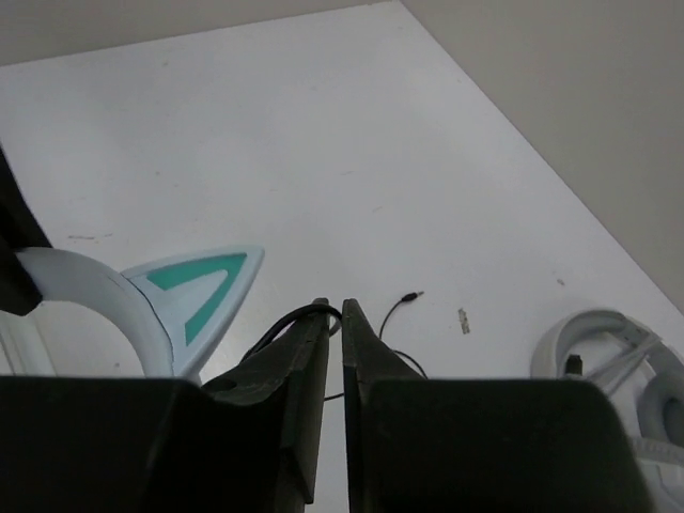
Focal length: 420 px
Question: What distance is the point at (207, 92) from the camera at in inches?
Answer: 21.8in

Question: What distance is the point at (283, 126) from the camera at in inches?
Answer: 22.0in

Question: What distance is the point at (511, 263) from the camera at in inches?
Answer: 21.6in

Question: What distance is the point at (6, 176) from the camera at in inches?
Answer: 5.9in

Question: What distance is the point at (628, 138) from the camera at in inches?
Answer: 21.5in

